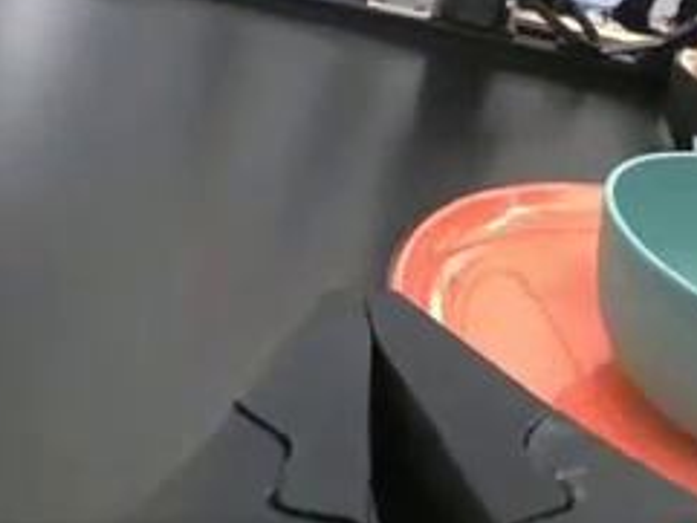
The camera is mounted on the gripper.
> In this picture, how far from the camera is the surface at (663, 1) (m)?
1.040
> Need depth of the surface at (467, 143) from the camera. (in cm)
55.7
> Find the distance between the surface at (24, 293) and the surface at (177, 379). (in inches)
3.0
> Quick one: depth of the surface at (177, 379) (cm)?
33.5
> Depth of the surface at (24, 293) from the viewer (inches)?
14.1
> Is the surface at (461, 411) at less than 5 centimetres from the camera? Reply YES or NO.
NO
